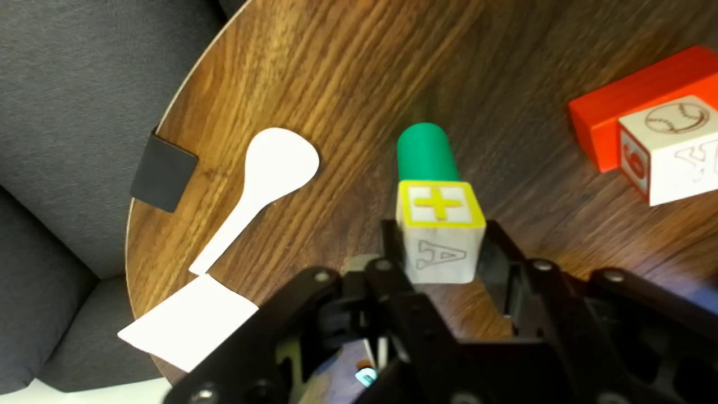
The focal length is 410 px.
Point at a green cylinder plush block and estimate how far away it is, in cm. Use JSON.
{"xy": [427, 164], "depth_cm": 18.9}
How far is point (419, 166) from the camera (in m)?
0.19
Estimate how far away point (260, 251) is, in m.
0.28
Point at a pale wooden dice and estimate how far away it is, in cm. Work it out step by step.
Position in the image: (440, 216)
Edges: (440, 181), (440, 283)
Size in pixels = 283 - 181 = 102 px
True size: about 4.1 cm
Depth = focal length * true size / size in pixels = 410 * 4.1 / 102 = 16.5 cm
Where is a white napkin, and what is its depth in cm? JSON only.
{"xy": [183, 329], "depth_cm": 33.8}
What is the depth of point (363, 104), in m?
0.21
